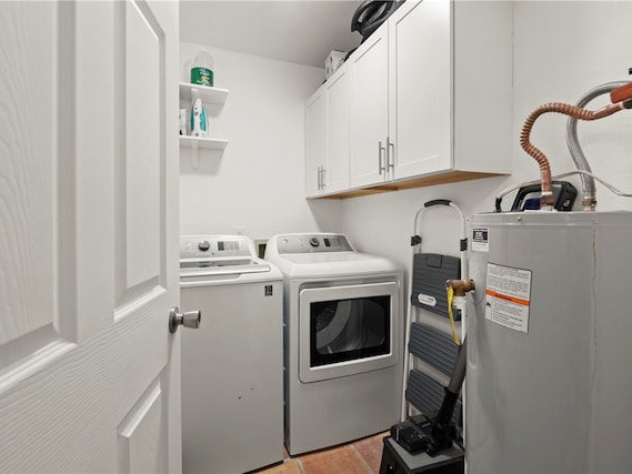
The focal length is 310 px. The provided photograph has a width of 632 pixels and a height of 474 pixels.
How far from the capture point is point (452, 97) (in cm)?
125

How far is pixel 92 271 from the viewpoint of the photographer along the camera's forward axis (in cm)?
47

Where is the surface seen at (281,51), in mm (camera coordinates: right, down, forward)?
(-272, -1463, 2417)

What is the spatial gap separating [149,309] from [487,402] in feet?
2.69

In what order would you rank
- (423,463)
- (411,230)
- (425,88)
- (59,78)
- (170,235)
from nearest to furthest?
(59,78), (170,235), (423,463), (425,88), (411,230)

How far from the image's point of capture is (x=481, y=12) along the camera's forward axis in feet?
4.22

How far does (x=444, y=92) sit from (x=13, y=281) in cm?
144

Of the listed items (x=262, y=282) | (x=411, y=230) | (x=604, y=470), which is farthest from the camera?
(x=411, y=230)

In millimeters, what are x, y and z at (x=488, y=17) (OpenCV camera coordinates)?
(729, -931, 1302)

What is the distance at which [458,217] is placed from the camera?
1638 millimetres

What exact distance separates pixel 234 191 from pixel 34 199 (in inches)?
84.0

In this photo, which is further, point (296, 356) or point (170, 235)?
point (296, 356)

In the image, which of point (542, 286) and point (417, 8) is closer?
point (542, 286)

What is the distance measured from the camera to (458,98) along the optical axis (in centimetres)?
125

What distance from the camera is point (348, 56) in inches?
81.2

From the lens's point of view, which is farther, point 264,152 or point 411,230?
point 264,152

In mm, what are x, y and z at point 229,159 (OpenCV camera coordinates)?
(-687, -614, 2422)

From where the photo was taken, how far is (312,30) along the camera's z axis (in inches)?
85.0

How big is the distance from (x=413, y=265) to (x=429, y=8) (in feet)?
4.18

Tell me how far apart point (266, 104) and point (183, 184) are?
3.08 feet

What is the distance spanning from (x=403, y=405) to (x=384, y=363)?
0.26m

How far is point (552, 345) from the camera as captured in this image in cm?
61

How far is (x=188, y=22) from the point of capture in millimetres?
2064
